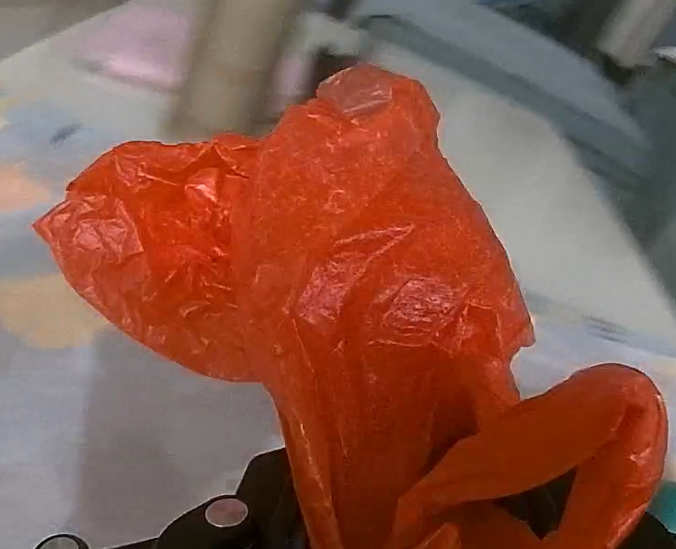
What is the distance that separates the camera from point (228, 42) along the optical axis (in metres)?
0.329

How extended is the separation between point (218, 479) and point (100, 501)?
4.7cm

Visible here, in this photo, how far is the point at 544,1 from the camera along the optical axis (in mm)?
2061

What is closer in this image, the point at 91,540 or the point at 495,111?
the point at 91,540

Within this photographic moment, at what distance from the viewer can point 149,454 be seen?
19.9 centimetres

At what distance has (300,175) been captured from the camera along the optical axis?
93 millimetres

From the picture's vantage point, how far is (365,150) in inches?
3.79

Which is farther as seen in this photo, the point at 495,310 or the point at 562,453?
the point at 495,310

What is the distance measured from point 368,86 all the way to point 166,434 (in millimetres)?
159

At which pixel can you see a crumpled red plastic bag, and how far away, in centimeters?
[344,281], 8.3 centimeters

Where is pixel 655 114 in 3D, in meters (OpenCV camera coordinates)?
(0.701, -0.362, 1.086)

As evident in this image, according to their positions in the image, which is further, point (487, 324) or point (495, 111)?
point (495, 111)

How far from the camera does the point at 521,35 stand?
59.43 inches

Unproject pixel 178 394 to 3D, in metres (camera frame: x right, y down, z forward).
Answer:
(-0.067, 0.049, 0.227)

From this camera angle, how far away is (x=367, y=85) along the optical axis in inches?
4.30

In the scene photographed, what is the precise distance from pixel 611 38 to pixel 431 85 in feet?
5.275

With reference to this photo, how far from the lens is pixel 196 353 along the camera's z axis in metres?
0.104
